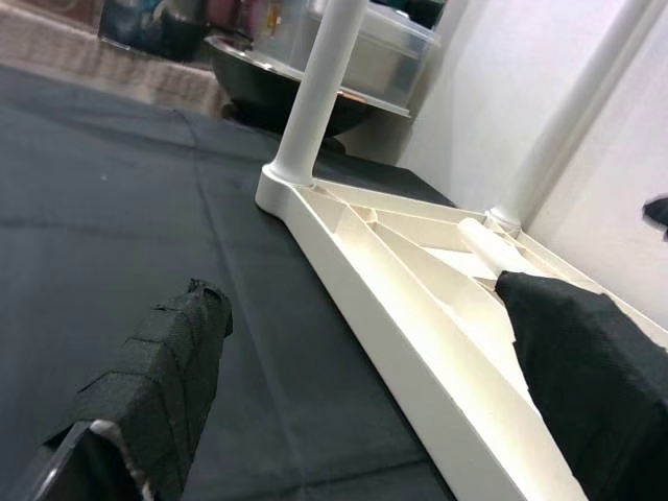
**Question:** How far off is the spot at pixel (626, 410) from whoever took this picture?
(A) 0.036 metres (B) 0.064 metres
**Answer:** (B)

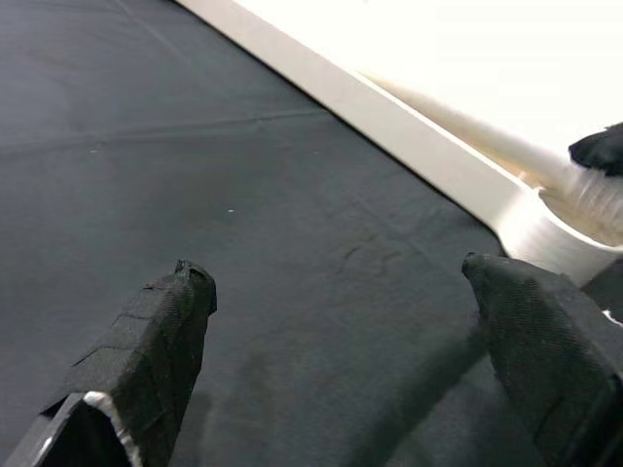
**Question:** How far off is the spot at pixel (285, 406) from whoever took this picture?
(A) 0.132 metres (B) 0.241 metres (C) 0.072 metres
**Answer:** (A)

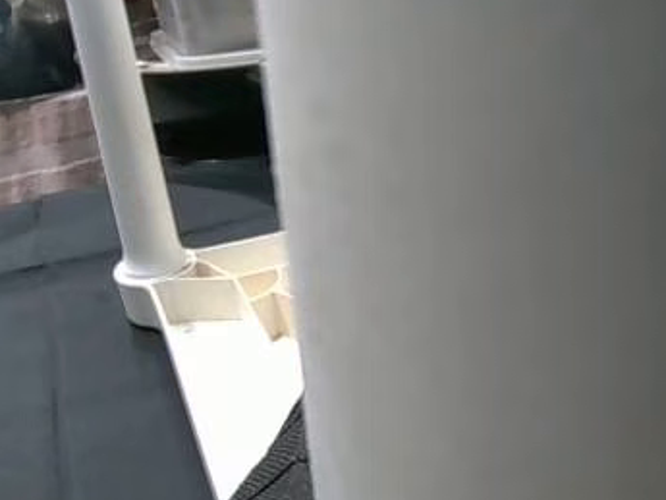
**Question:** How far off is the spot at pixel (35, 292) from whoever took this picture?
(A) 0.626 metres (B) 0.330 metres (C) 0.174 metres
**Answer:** (A)

